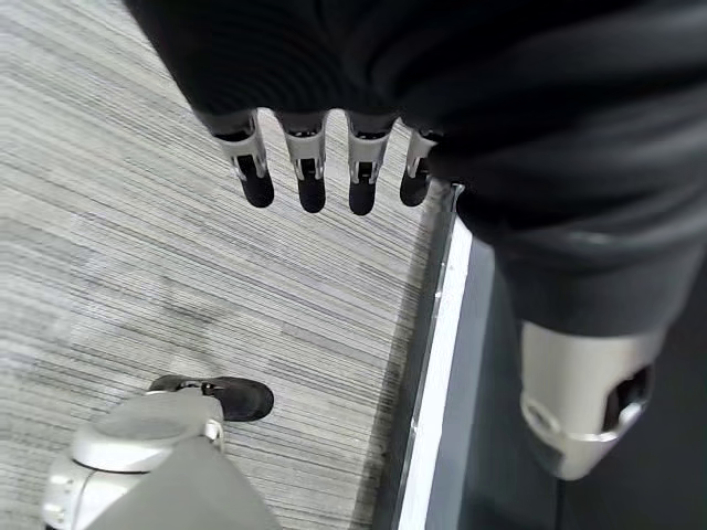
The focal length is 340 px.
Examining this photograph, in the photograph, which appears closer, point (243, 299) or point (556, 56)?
point (556, 56)

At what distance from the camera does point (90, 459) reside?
213 millimetres

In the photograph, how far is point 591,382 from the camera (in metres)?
0.061

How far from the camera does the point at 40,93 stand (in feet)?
1.797

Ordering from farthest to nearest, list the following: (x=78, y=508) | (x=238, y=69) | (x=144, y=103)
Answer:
(x=144, y=103)
(x=78, y=508)
(x=238, y=69)

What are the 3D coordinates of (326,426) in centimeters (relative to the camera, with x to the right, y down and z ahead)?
(-6.3, 26.1, 63.8)

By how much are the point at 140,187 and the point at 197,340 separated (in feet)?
0.901

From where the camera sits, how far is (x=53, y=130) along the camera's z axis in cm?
54.5

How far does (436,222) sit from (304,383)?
48.5 cm

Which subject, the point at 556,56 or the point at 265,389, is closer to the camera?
the point at 556,56

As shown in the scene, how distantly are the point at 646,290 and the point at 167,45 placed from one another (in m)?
0.089

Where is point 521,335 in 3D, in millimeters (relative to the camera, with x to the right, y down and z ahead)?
(30, 9, 65)

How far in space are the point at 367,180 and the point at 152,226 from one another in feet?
1.786

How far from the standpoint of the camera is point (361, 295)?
2.371 feet

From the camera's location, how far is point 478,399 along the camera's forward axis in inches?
23.95

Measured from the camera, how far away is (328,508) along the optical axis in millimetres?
613

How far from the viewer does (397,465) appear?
0.582 meters

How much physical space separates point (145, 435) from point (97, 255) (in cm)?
42.8

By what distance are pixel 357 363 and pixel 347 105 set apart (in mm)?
641

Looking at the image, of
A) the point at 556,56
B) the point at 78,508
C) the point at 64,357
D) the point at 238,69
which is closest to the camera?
the point at 556,56

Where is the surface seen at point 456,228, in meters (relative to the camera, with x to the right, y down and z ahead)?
(0.188, -0.112, 0.677)

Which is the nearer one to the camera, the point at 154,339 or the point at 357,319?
the point at 154,339

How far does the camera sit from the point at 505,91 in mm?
46
